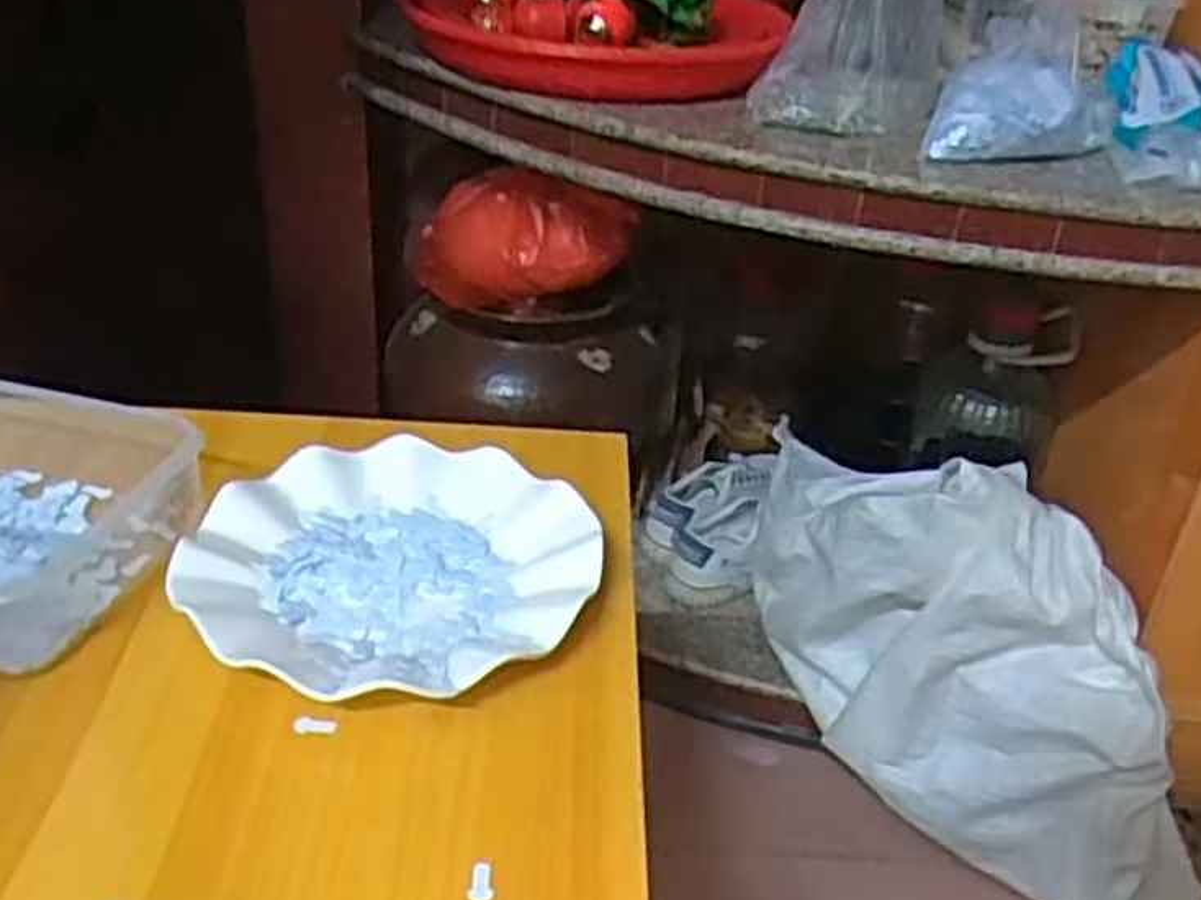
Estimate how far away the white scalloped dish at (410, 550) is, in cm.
54.9
